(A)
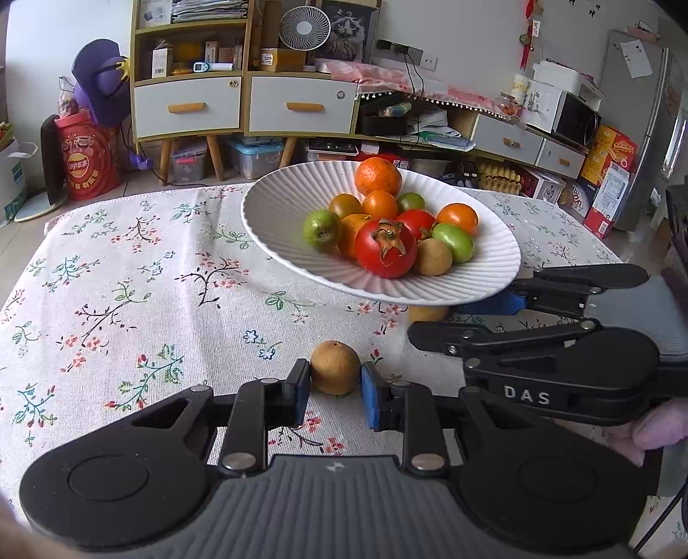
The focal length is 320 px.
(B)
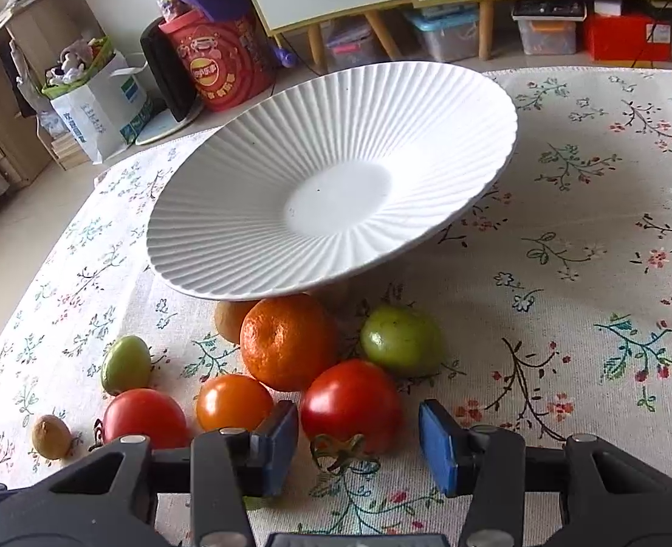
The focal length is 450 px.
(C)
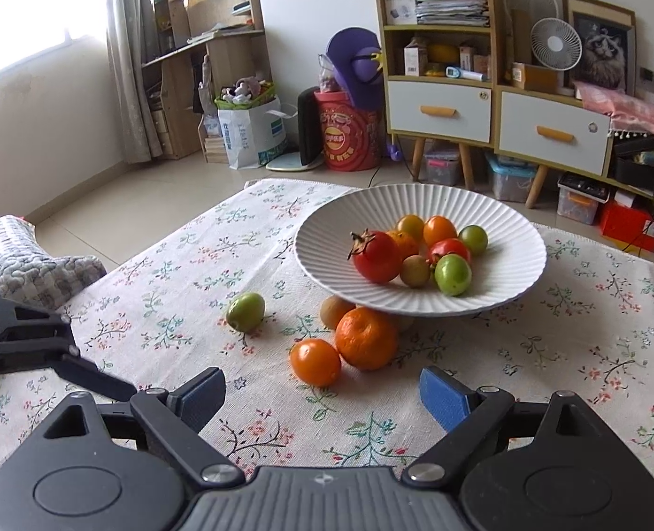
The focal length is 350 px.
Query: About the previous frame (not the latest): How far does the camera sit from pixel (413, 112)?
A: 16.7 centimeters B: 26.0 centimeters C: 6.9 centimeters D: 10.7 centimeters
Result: B
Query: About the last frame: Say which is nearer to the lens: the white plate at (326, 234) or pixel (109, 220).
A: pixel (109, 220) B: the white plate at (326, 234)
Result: B
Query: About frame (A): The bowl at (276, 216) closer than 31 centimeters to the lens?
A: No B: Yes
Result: B
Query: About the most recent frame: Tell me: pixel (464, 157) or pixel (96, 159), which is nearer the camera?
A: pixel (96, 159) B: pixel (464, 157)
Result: B
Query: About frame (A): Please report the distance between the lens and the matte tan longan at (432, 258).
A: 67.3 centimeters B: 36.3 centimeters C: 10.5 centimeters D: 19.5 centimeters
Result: D
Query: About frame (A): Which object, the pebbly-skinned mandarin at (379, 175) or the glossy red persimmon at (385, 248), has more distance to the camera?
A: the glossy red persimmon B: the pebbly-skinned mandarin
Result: B
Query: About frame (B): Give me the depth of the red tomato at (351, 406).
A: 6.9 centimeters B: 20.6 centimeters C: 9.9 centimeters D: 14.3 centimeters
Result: D
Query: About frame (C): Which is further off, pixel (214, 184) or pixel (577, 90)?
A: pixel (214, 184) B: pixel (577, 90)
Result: A
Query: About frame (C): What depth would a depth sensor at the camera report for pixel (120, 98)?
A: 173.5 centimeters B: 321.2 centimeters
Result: A
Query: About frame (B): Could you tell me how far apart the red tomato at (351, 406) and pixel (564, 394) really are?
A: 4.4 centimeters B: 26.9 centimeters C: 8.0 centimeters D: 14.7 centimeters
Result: C
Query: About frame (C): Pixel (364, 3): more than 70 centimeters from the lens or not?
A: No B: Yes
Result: B
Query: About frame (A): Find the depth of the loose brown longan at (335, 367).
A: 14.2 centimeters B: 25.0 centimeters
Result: A
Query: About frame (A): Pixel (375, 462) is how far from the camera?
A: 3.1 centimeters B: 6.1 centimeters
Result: B
